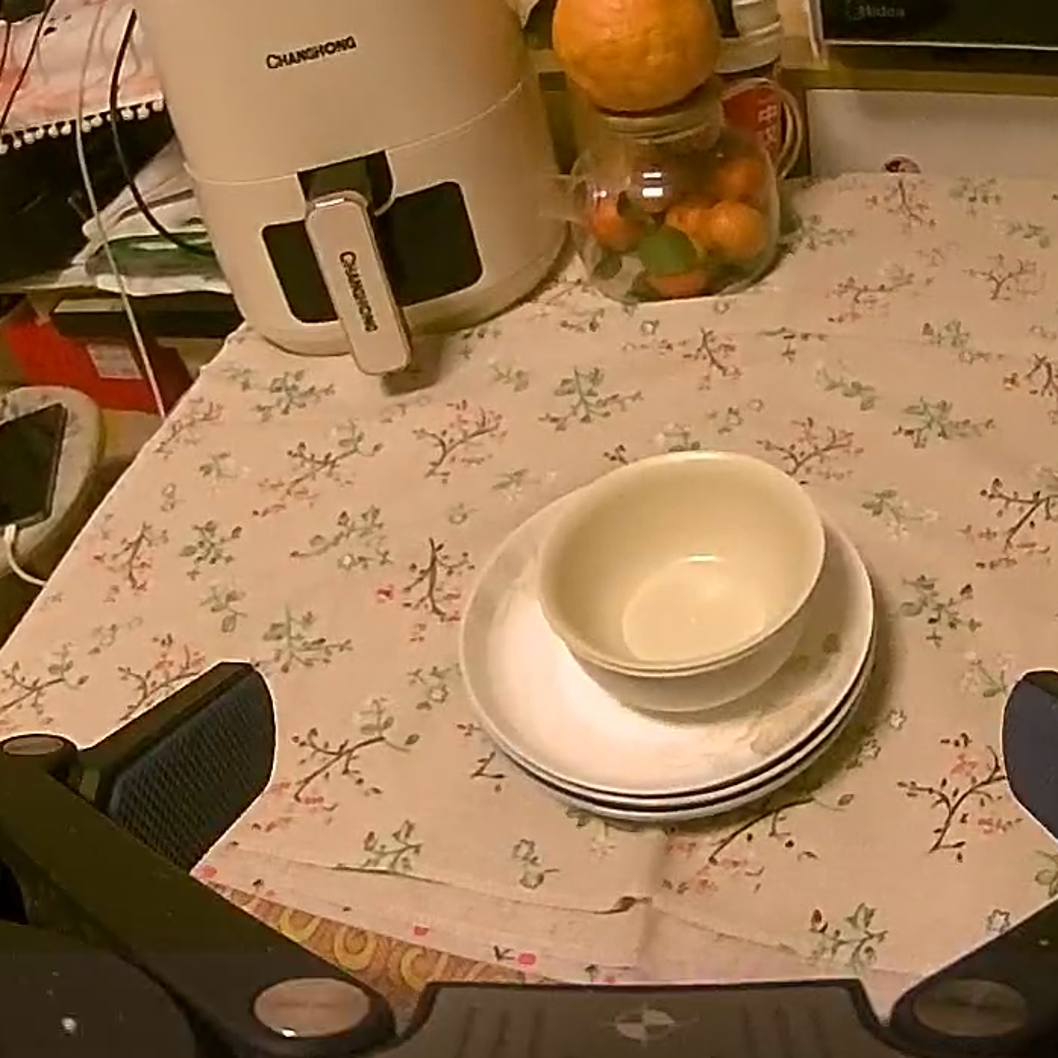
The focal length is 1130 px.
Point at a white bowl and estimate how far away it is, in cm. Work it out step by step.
Location: (679, 567)
Edges: (543, 539), (811, 592)
Span in pixels = sqrt((811 - 543)**2 + (592 - 539)**2) = 273 px
True span ~ 11.4 cm
Distance from the camera = focal length * true span / span in pixels = 1130 * 11.4 / 273 = 47.2 cm
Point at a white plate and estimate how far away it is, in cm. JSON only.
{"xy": [544, 711], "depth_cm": 45.7}
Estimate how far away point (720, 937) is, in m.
0.393
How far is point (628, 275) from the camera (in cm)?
71.9
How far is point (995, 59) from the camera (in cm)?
74.8
